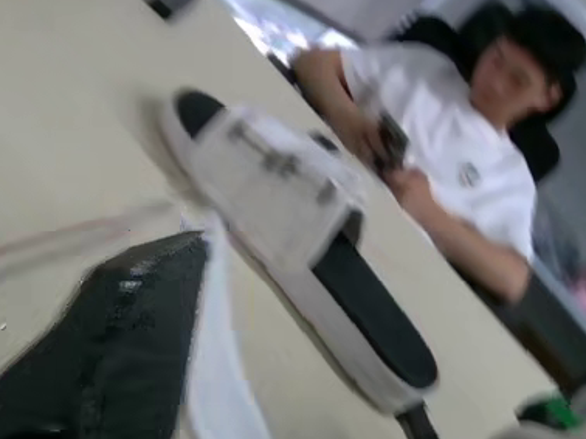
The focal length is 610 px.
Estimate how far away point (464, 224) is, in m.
1.168
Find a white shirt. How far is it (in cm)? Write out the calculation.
Pixel: (479, 176)
Endpoints: (375, 47), (531, 240)
Apparent size = √((531 − 375)² + (240 − 47)²) = 248 px
Physical size ≈ 51.4 cm
Depth = focal length × physical size ÷ apparent size = 610 × 51.4 ÷ 248 = 126.4 cm
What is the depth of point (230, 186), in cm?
37.1
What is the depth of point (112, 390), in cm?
6.7
